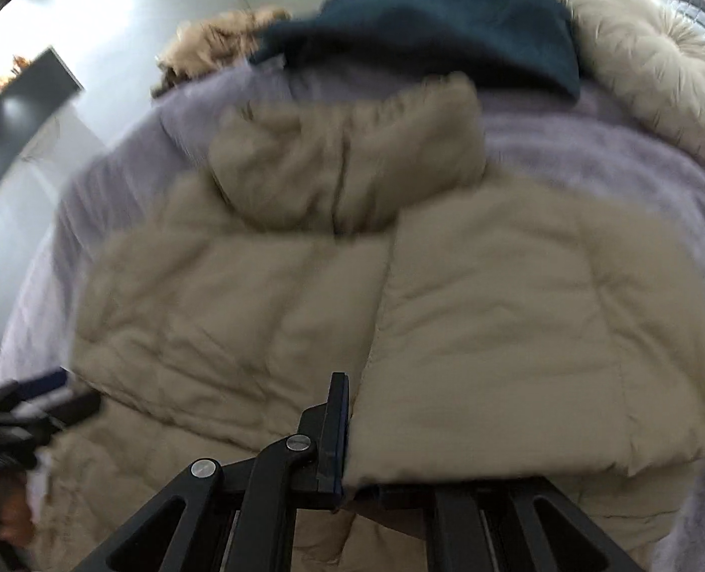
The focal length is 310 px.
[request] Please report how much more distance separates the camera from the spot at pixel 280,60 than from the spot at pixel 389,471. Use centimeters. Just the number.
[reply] 27.4
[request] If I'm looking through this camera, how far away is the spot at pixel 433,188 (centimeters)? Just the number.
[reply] 18.5
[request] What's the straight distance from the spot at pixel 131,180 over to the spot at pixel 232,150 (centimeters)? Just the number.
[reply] 19.5
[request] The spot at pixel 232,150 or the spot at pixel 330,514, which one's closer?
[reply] spot at pixel 330,514
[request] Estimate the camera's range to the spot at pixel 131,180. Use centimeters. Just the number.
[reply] 29.6
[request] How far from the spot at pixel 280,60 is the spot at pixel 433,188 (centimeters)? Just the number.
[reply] 33.0
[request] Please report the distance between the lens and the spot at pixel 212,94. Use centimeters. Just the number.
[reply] 33.0
